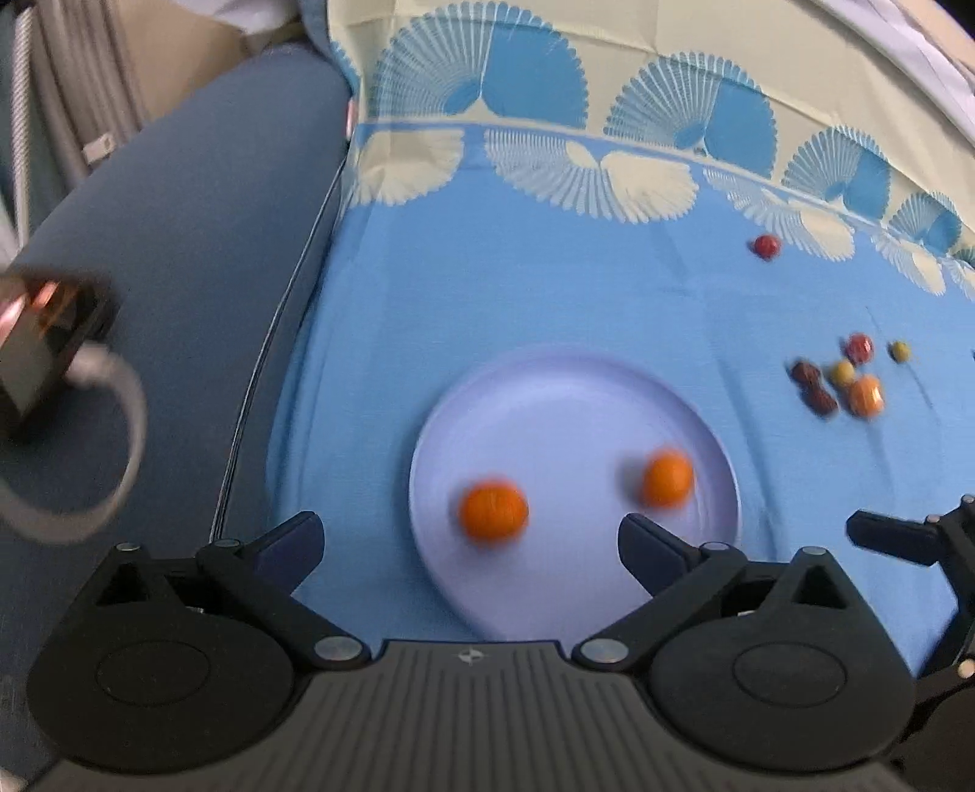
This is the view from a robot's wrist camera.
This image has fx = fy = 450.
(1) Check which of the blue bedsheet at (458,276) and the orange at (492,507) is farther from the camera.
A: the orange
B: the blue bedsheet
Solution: B: the blue bedsheet
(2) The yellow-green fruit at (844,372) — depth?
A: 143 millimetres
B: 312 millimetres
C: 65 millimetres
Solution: B: 312 millimetres
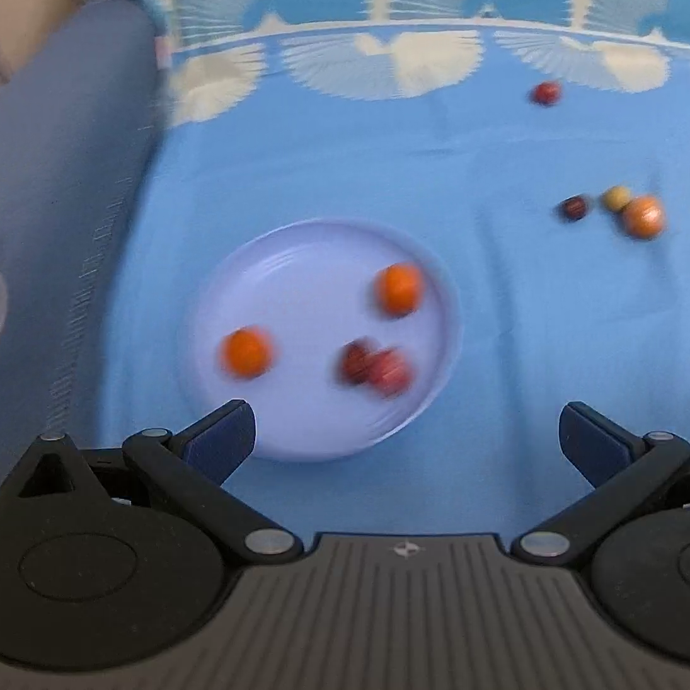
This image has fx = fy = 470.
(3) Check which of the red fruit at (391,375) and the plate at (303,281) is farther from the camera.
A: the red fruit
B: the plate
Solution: B: the plate
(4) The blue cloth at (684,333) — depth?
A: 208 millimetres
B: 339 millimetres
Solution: B: 339 millimetres
